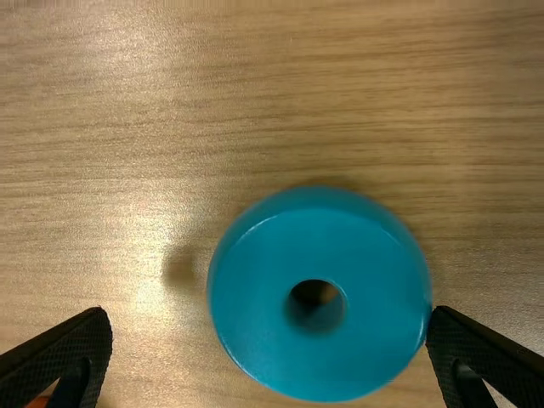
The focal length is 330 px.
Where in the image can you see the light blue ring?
(340,366)

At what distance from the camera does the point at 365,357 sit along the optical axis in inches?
3.39

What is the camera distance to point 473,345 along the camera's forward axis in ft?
0.240

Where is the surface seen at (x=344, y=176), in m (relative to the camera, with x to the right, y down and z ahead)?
(0.023, -0.009, 0.097)

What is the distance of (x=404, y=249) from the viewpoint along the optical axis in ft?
0.264

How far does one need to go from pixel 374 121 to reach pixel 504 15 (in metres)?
0.040

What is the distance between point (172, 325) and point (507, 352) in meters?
0.095

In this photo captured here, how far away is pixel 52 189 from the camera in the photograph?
0.111 meters

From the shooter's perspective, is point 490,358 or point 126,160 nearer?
point 490,358

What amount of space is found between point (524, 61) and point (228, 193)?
0.287 ft

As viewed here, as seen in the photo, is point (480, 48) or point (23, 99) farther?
point (23, 99)

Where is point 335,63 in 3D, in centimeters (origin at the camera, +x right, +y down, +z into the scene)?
(1.9, -4.0, 9.1)

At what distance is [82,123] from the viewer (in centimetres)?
10.5

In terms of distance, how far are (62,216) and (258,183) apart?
69 millimetres

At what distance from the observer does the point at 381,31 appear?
8.8 centimetres

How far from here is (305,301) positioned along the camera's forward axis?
0.103 metres

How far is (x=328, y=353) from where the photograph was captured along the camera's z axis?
8.7cm
